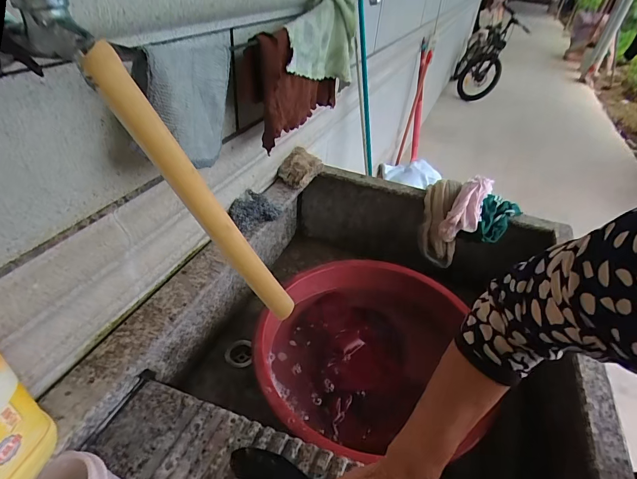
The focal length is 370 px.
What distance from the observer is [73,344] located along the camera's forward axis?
0.414 meters

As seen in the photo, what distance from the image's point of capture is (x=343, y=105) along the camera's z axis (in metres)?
0.983

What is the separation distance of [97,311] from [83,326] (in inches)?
0.82

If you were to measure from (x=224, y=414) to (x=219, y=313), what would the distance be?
0.749 feet

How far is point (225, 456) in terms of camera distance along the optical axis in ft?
1.427

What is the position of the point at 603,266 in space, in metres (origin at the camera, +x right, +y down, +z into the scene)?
(0.176, 0.017, 0.226)

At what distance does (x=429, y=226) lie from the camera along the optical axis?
0.759 m

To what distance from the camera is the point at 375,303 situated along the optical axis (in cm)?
70.2

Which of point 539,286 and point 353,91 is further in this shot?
point 353,91

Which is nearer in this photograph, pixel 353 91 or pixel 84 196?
pixel 84 196

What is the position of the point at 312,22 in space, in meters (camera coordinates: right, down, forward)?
(-0.009, -0.344, 0.581)

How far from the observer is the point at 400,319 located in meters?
0.682

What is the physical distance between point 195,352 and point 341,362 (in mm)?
257

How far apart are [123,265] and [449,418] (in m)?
0.406

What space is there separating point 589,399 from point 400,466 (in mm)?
256

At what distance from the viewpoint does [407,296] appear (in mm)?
697

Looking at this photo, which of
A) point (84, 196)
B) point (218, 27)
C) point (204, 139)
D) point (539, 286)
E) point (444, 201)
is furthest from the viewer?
point (444, 201)

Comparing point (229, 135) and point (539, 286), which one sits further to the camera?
point (229, 135)

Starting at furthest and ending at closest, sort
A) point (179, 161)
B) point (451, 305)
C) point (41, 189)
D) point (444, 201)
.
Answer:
1. point (444, 201)
2. point (451, 305)
3. point (41, 189)
4. point (179, 161)

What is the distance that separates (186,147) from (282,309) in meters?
0.204

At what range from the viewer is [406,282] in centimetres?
70.1

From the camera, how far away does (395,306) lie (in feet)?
2.284

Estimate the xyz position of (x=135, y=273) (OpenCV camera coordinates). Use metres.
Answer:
(-0.236, 0.044, 0.472)
